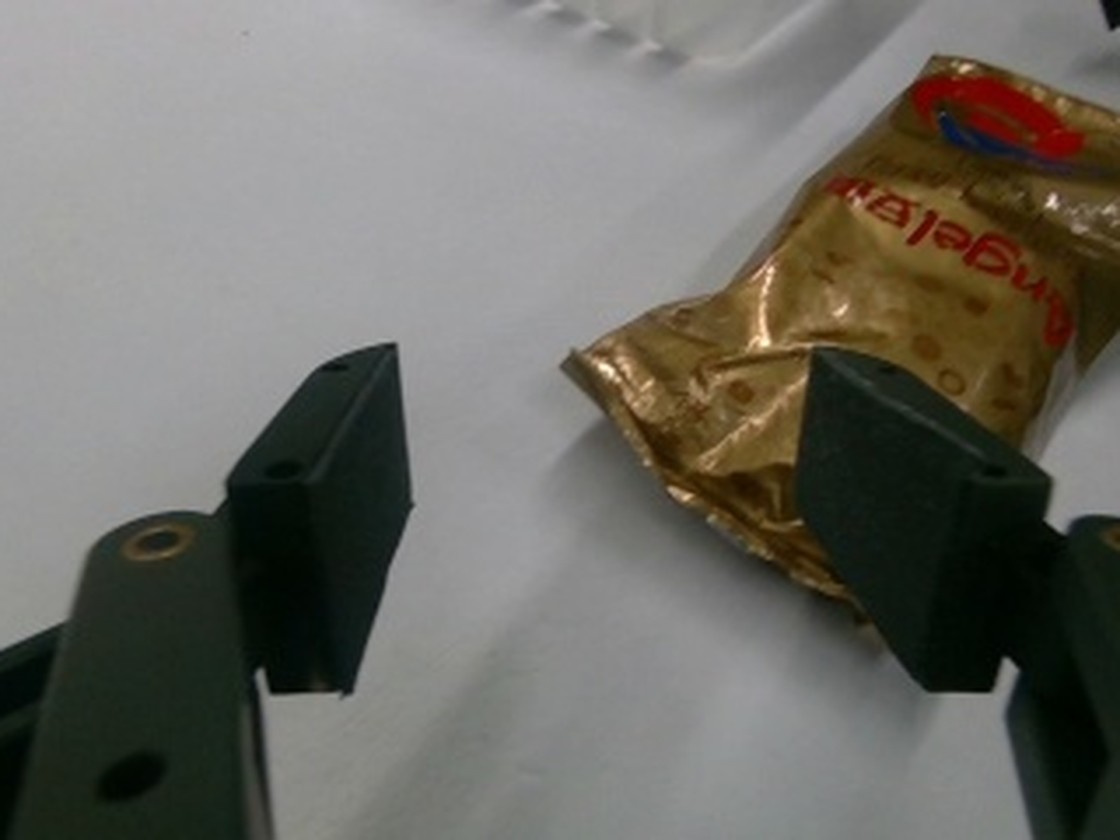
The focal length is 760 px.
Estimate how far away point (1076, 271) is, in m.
0.170
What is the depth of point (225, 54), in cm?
28.3
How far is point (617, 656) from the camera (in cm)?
14.7
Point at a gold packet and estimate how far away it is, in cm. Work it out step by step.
Position in the image: (967, 253)
Opposite edges: (830, 162), (1044, 425)
Size in the image = sqrt((1044 - 830)^2 + (425 - 162)^2) = 339 px
Physical size ≈ 7.8 cm
Distance = focal length * physical size / size in the image = 760 * 7.8 / 339 = 17.5 cm
